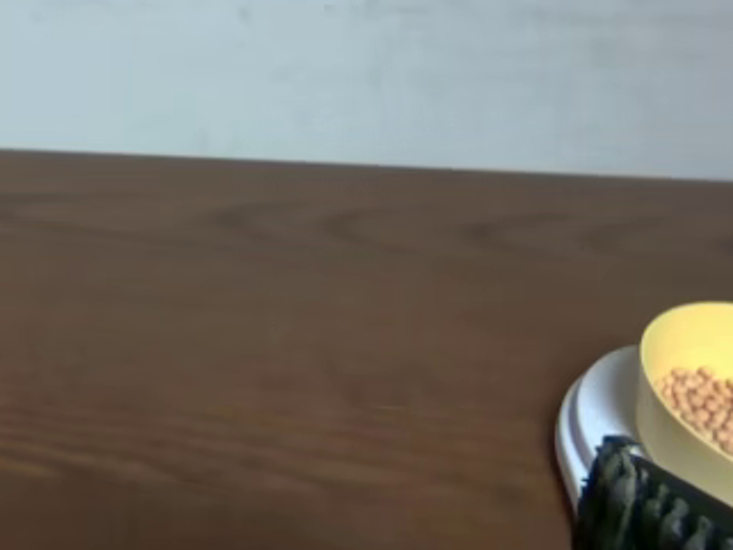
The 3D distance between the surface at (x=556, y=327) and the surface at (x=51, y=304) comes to 0.333 metres.
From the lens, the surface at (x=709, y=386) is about 0.418 metres away.
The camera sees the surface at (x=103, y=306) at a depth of 0.471 metres.
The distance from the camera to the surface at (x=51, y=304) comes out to 0.466 metres.
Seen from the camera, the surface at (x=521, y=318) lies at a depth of 0.521 metres.
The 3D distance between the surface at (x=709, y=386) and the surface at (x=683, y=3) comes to 0.343 metres.
